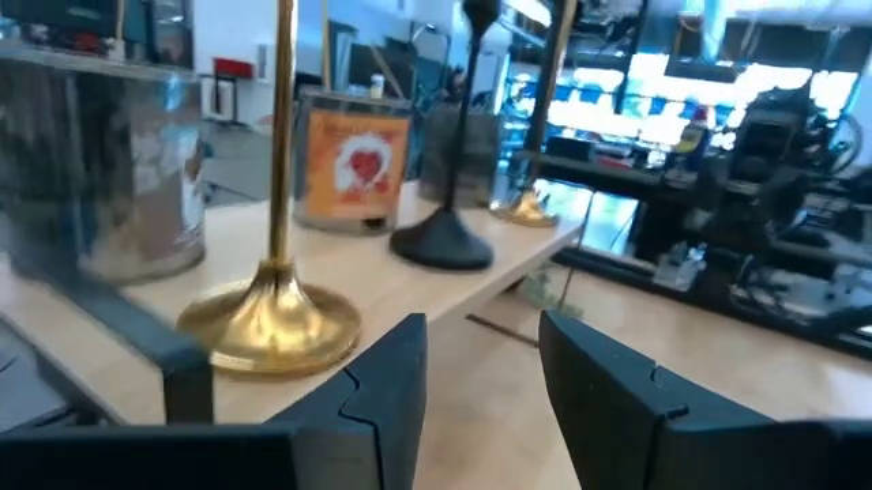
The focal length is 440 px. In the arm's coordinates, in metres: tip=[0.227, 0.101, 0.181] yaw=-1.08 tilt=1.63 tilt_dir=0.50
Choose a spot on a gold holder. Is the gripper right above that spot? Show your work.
Gold holder: pixel (274, 324)
Where the gripper would land: (450, 477)
Gap right in the picture ≈ -0.062 m
Gap up in the picture ≈ 0.035 m
Picture right, in the arm's axes = (cos(yaw), sin(yaw)) = (cos(-1.08), sin(-1.08)) = (0.471, -0.882)
Picture up, in the arm's axes = (-sin(yaw), cos(yaw)) = (0.882, 0.471)
Move = gap right · picture right + gap up · picture up = -0.062 · (0.471, -0.882) + 0.035 · (0.882, 0.471) = (0.002, 0.071) m
Goal = tip + move = (0.227, 0.101) + (0.002, 0.071) = (0.229, 0.172) m
Length of the move = √(0.002² + 0.071²) = 0.071 m
Lined up (within 0.02 m)? 0.071 ≥ 0.02, so no
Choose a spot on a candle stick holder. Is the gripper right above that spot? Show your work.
Candle stick holder: pixel (438, 244)
Where the gripper would land: (450, 477)
Gap right in the picture ≈ -0.007 m
Gap up in the picture ≈ 0.156 m
Picture right, in the arm's axes = (cos(yaw), sin(yaw)) = (cos(-1.08), sin(-1.08)) = (0.471, -0.882)
Picture up, in the arm's axes = (-sin(yaw), cos(yaw)) = (0.882, 0.471)
Move = gap right · picture right + gap up · picture up = -0.007 · (0.471, -0.882) + 0.156 · (0.882, 0.471) = (0.134, 0.080) m
Goal = tip + move = (0.227, 0.101) + (0.134, 0.080) = (0.361, 0.181) m
Length of the move = √(0.134² + 0.080²) = 0.156 m
Lined up (within 0.02 m)? 0.156 ≥ 0.02, so no
